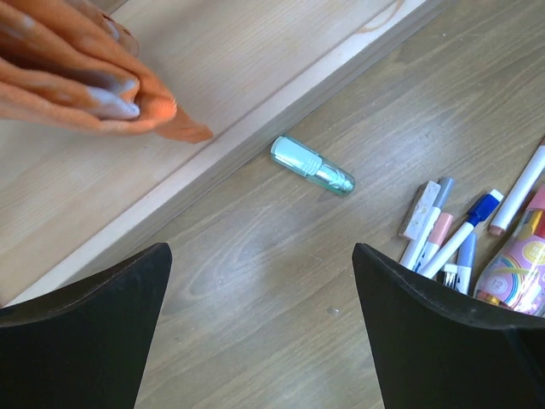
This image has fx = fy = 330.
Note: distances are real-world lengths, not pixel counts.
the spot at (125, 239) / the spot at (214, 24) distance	235 millimeters
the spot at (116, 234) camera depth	282 millimeters
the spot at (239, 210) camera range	327 millimeters
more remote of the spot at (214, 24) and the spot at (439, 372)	the spot at (214, 24)
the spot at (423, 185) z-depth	304 millimeters
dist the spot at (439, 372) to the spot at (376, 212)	252 millimeters
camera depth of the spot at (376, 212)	314 millimeters
